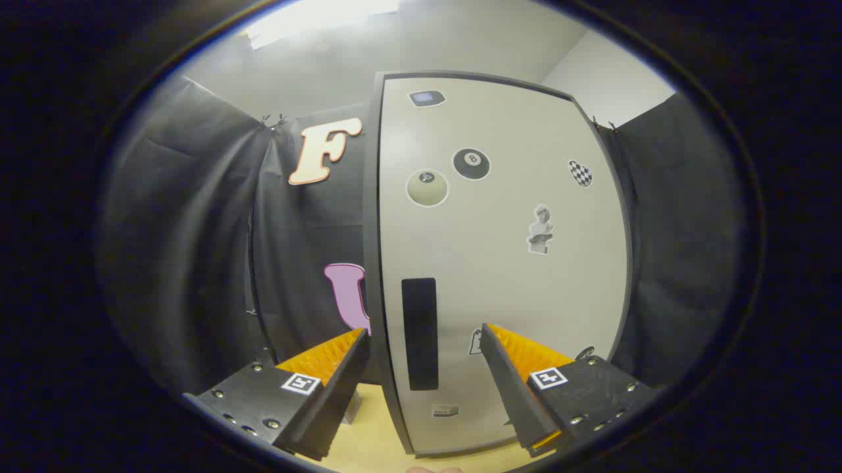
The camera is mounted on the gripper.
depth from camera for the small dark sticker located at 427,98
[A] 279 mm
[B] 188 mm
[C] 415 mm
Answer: [B] 188 mm
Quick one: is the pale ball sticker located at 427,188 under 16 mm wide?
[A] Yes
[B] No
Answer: [B] No
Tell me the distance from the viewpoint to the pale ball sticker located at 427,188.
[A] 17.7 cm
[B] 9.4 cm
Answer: [A] 17.7 cm
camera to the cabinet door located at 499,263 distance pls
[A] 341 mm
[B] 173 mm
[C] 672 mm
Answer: [B] 173 mm
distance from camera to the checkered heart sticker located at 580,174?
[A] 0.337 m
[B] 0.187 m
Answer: [B] 0.187 m
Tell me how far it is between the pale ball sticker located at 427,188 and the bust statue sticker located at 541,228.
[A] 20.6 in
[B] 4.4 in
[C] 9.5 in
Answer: [B] 4.4 in
